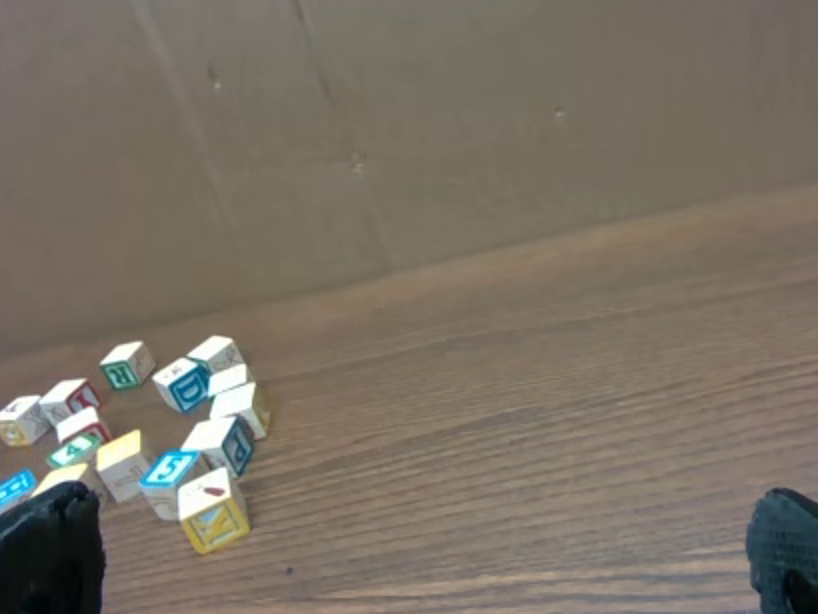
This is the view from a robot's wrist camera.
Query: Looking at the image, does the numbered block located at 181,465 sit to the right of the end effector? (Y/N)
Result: N
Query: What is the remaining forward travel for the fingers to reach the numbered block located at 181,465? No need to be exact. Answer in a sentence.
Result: For the fingertips to be even with the numbered block located at 181,465, the arm must advance 10 in.
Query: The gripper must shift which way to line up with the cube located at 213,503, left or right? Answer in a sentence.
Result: The cube located at 213,503 is positioned to the gripper's left.
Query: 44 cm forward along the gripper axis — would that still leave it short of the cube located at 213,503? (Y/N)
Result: N
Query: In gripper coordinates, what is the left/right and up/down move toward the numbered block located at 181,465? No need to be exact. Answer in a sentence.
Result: In the end effector's frame, pointing the fingers straight at the numbered block located at 181,465 calls for a shift of 6 in to the left and 8 in down.
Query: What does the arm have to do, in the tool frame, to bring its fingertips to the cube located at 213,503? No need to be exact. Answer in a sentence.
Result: In the end effector's frame, the offset from the fingertips to the cube located at 213,503 is 5 in to the left, 8 in down and 8 in forward.
